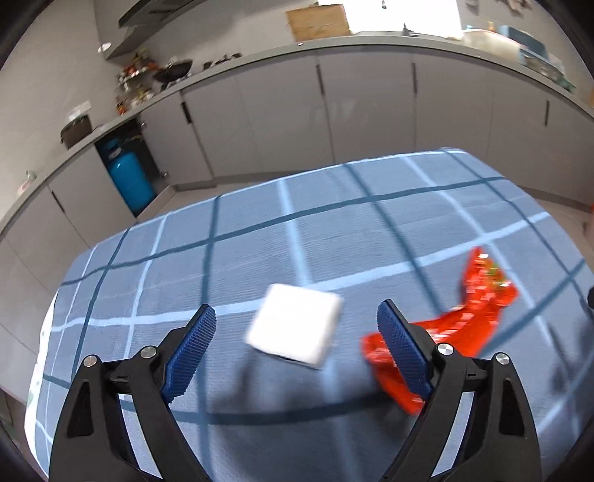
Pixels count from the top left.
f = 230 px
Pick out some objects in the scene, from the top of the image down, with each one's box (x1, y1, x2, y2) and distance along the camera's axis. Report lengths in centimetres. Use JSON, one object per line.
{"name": "blue gas cylinder", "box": [105, 139, 156, 215], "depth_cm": 122.6}
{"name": "red plastic wrapper", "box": [362, 247, 518, 415], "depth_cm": 12.7}
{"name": "white box", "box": [246, 284, 342, 368], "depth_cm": 15.1}

